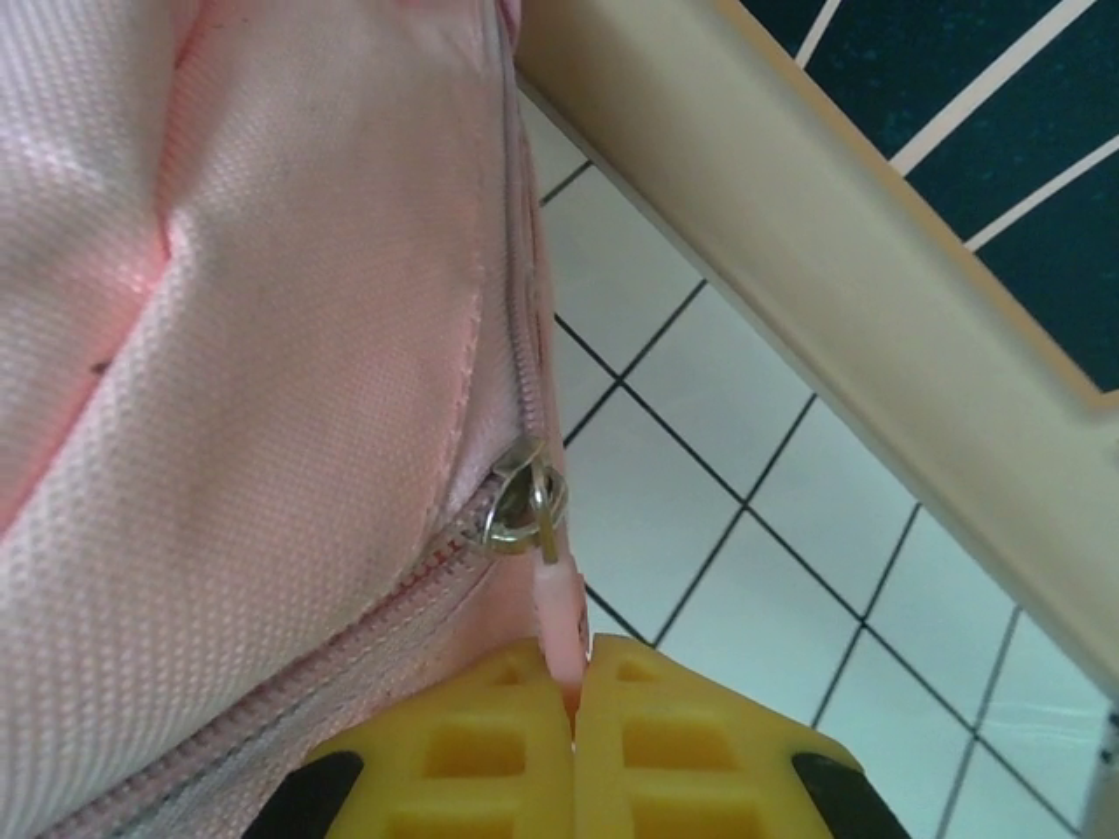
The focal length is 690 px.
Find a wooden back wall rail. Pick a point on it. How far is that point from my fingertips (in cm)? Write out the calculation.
Where the fingertips would meet: at (574, 681), depth ≈ 9.3 cm
Wooden back wall rail: at (840, 228), depth ≈ 38.4 cm
Forward = object depth − fingertip depth = 38.4 − 9.3 = 29.1 cm
Right of the fingertips ≈ 15.5 cm
Down from the fingertips ≈ -14.5 cm
Distance = √(forward² + right² + down²) = √(29.1² + 15.5² + (-14.5)²) = 36.0 cm
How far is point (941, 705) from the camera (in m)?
0.404
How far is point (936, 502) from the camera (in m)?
0.451
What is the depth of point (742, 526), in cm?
38.4
